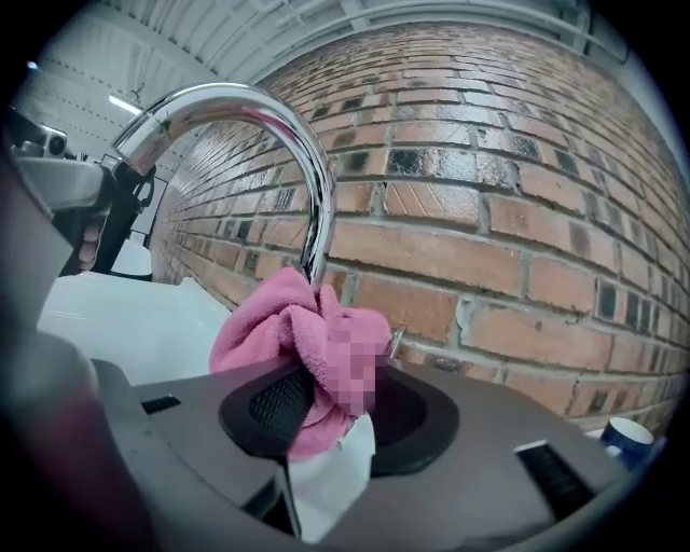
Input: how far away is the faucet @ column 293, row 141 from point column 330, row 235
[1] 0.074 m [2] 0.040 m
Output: 1
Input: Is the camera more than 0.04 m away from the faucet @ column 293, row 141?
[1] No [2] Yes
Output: 2
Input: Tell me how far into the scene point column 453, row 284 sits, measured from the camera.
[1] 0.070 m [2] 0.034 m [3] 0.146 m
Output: 3
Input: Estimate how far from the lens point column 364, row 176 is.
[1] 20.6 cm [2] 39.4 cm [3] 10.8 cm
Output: 1
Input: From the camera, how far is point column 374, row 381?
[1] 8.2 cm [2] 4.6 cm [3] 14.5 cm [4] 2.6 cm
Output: 1
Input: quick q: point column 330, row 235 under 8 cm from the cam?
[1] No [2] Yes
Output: 1
